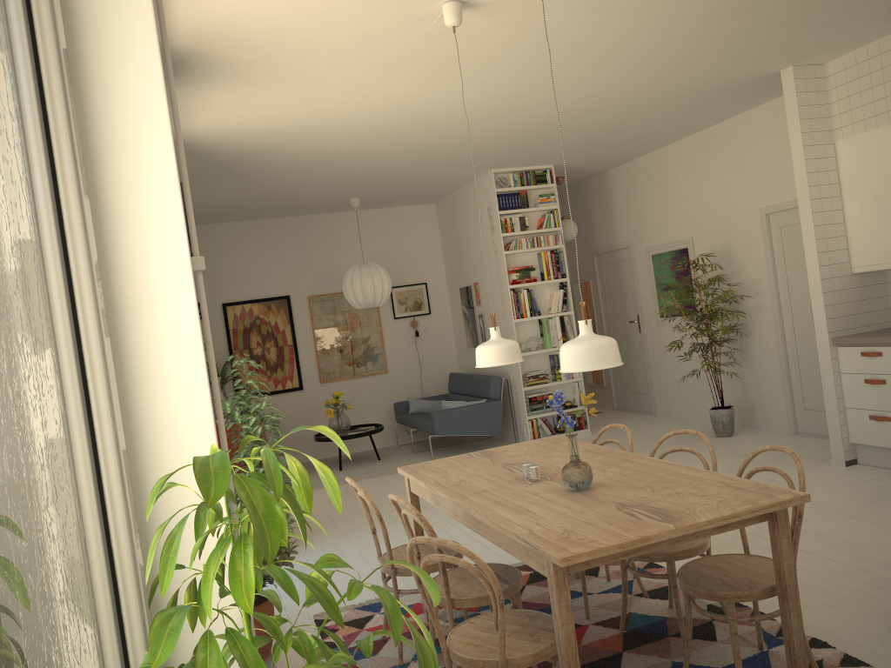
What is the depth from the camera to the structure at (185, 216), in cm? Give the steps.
Edge pixels: (181, 182), (191, 251)
Actual size across the line of sight ≈ 34.6 cm
Size in the image = √((191 - 181)² + (251 - 182)²) = 70 px
Focal length ≈ 770 px
Distance from the camera = focal length · actual size / size in the image = 770 · 34.6 / 70 = 380.6 cm
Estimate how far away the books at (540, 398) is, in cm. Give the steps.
Edge pixels: (526, 398), (552, 395)
Actual size across the line of sight ≈ 27.7 cm
Size in the image = √((552 - 526)² + (398 - 395)²) = 26 px
Distance from the camera = focal length · actual size / size in the image = 770 · 27.7 / 26 = 820.3 cm
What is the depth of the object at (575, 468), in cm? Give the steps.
Edge pixels: (560, 390), (580, 490)
Actual size across the line of sight ≈ 38.7 cm
Size in the image = √((580 - 560)² + (490 - 390)²) = 102 px
Distance from the camera = focal length · actual size / size in the image = 770 · 38.7 / 102 = 292.1 cm
